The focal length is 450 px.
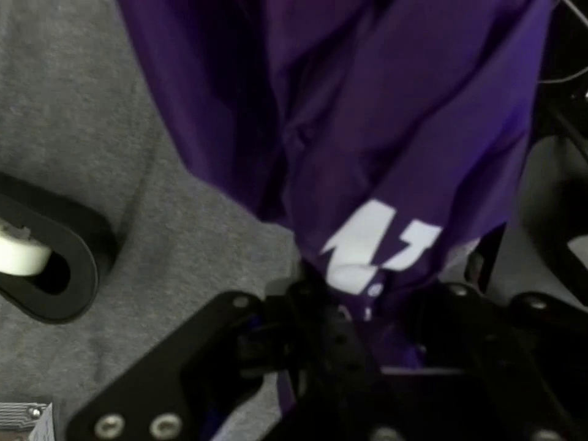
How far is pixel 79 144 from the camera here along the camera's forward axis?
0.313 m

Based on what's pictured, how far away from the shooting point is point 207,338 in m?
0.103

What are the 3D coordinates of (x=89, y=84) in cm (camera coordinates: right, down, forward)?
(-14.1, -9.4, 30.6)

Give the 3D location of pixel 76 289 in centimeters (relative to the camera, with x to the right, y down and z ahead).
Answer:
(-13.3, 4.2, 27.0)

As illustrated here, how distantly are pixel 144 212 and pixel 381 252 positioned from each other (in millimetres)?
248

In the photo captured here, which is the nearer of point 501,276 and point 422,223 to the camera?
point 422,223

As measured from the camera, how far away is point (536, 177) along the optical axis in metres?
0.324

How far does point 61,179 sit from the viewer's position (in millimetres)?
317

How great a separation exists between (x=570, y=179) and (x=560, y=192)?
11mm

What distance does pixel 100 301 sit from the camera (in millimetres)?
335

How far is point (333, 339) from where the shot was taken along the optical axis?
9.8cm

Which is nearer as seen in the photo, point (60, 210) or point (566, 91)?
point (60, 210)

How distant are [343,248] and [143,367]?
5.5cm

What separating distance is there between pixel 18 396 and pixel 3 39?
265mm

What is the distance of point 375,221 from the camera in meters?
0.110

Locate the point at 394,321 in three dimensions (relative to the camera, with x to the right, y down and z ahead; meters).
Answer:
(0.030, 0.031, 0.138)

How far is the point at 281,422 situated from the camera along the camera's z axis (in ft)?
0.278

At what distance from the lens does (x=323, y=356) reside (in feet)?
0.302

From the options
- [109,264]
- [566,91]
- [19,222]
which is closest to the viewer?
[19,222]

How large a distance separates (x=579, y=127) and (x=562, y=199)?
0.176 feet

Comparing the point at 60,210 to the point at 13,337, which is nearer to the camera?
the point at 60,210

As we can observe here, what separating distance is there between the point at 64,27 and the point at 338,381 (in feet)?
1.025

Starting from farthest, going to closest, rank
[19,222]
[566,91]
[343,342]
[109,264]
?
1. [566,91]
2. [109,264]
3. [19,222]
4. [343,342]
